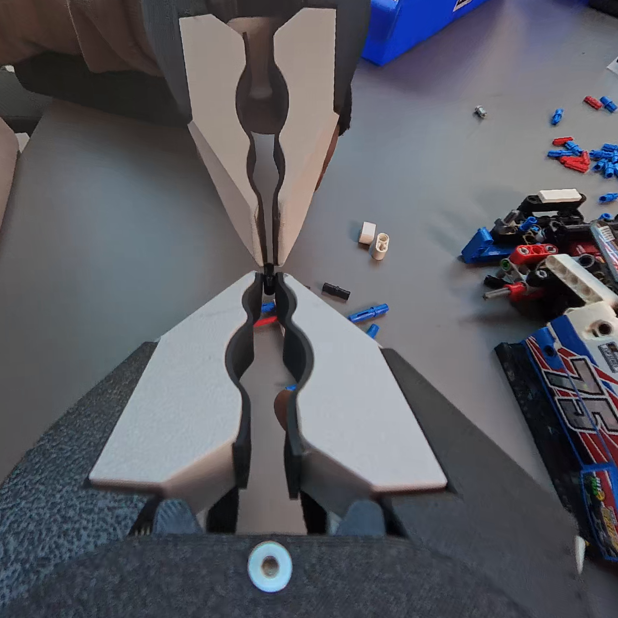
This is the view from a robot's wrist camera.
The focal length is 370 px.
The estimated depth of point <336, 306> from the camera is 8.4 inches.
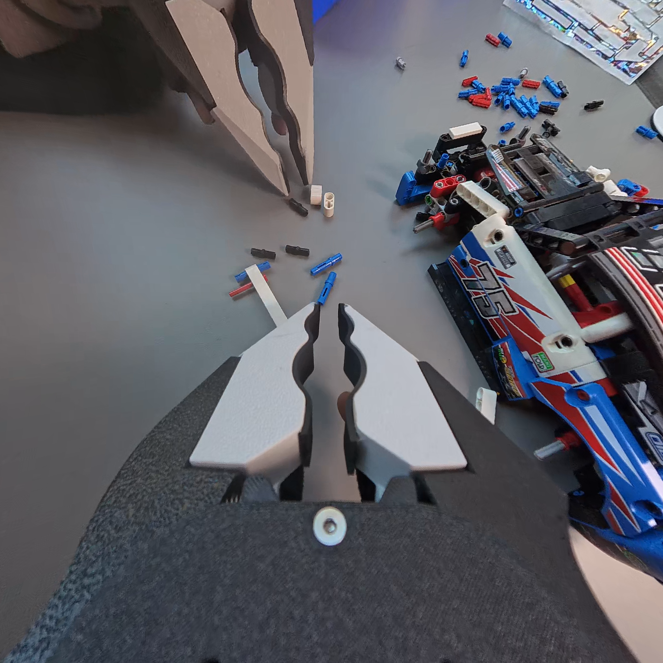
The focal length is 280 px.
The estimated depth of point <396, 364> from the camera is 3.6 inches.
